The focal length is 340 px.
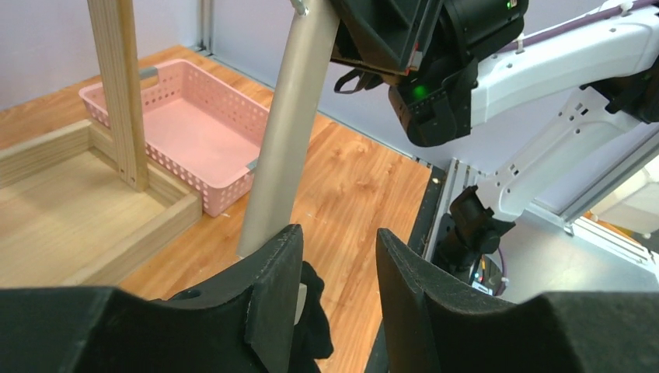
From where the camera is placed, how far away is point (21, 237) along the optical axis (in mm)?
419

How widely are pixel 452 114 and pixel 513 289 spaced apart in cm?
43.9

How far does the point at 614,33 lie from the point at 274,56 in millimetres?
730

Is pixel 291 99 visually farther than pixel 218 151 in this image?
No

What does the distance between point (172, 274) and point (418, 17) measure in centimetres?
42.6

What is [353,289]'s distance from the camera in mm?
508

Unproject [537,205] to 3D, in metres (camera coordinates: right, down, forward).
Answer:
(0.476, 0.037, 0.785)

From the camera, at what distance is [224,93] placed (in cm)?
64.1

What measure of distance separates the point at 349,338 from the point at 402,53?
0.389m

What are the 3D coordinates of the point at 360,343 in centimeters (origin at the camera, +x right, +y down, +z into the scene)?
(3.4, 20.8, 45.4)

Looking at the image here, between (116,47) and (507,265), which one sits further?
(507,265)

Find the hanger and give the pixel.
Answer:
(288, 132)

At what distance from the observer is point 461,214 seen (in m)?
0.517

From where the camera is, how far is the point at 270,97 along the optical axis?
0.794 metres

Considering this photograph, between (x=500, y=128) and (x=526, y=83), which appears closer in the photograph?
(x=526, y=83)

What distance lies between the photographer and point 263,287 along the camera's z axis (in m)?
0.087

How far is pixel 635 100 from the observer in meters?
0.342

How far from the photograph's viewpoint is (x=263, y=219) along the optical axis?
4.83 inches
